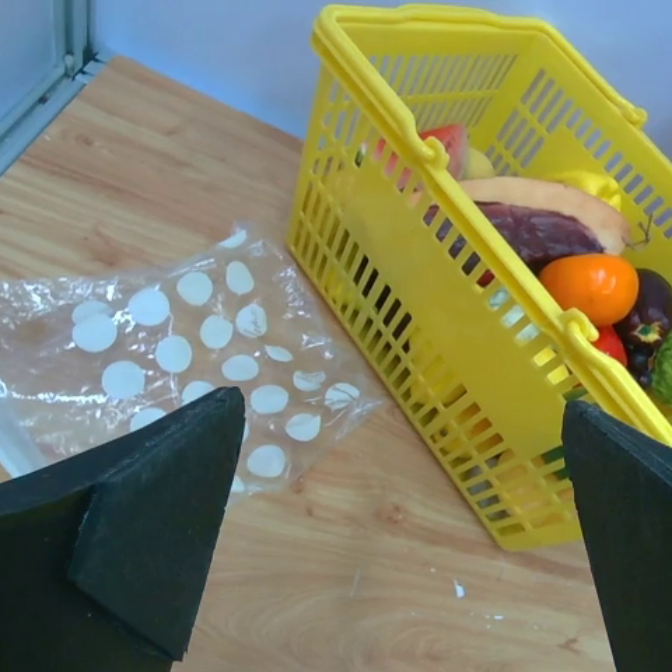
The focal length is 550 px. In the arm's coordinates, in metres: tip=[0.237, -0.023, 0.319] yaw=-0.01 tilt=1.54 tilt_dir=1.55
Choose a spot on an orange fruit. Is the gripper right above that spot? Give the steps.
Orange fruit: pixel (590, 287)
Spot straight below the gripper: (209, 614)
Offset right in the image ≈ 0.217 m
Offset up in the image ≈ 0.235 m
Image right, in the arm's axes = (cos(yaw), sin(yaw)) = (cos(-0.01), sin(-0.01)) = (1.000, -0.010)
Image up, in the arm's axes = (-sin(yaw), cos(yaw)) = (0.010, 1.000)
Move = offset right × image right + offset up × image up = 0.217 × (1.000, -0.010) + 0.235 × (0.010, 1.000) = (0.219, 0.233) m
Goal = tip + move = (0.237, -0.023) + (0.219, 0.233) = (0.456, 0.210) m
Length of the move = √(0.219² + 0.233²) = 0.320 m
Lined up (within 0.02 m)? 0.320 ≥ 0.02, so no
